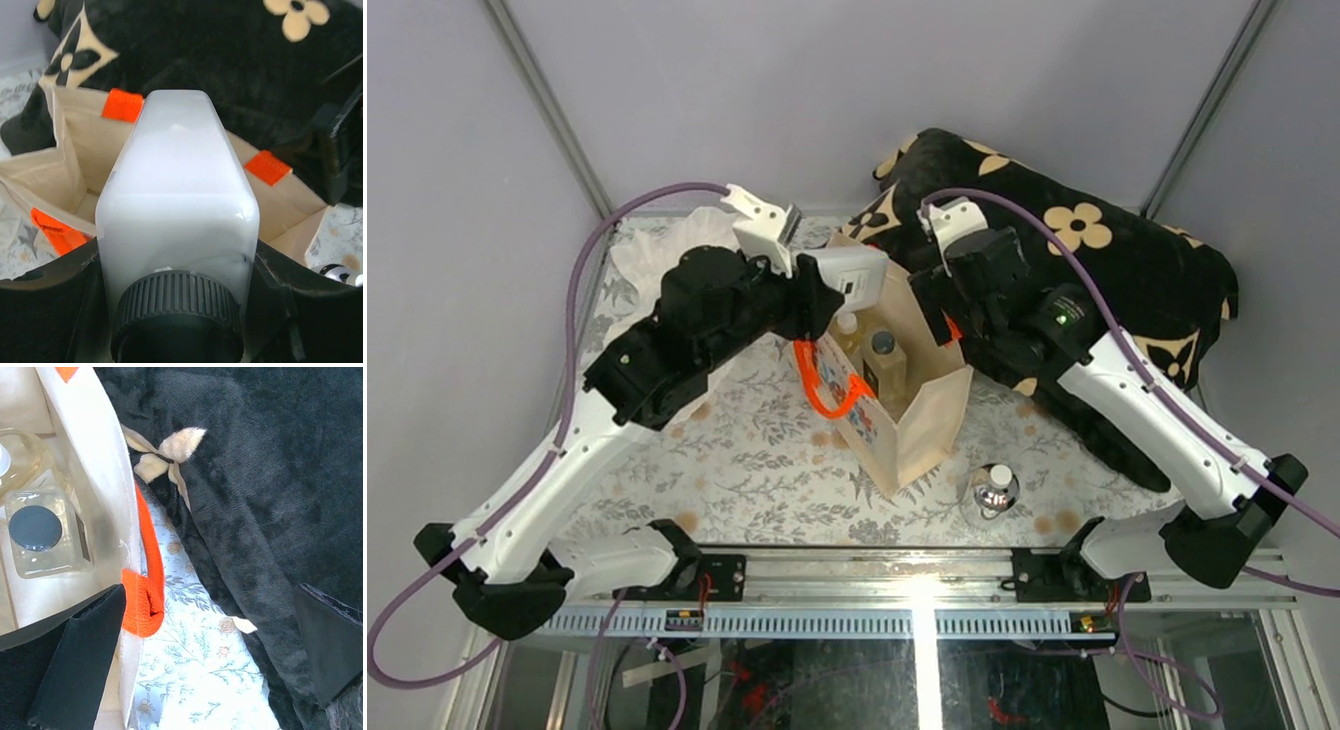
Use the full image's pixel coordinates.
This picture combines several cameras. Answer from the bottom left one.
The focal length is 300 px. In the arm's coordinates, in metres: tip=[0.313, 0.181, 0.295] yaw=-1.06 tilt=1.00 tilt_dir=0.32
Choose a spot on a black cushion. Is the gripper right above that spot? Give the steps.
Black cushion: pixel (307, 480)
Going straight down, the gripper lands at: (155, 584)
Gap right in the picture ≈ 0.107 m
Gap up in the picture ≈ 0.091 m
Picture right, in the arm's axes = (cos(yaw), sin(yaw)) = (cos(-1.06), sin(-1.06)) = (0.489, -0.872)
Picture up, in the arm's axes = (-sin(yaw), cos(yaw)) = (0.872, 0.489)
Move = gap right · picture right + gap up · picture up = 0.107 · (0.489, -0.872) + 0.091 · (0.872, 0.489) = (0.132, -0.049) m
Goal = tip + move = (0.313, 0.181) + (0.132, -0.049) = (0.445, 0.132) m
Length of the move = √(0.132² + (-0.049)²) = 0.141 m
Lined up (within 0.02 m)? 0.141 ≥ 0.02, so no
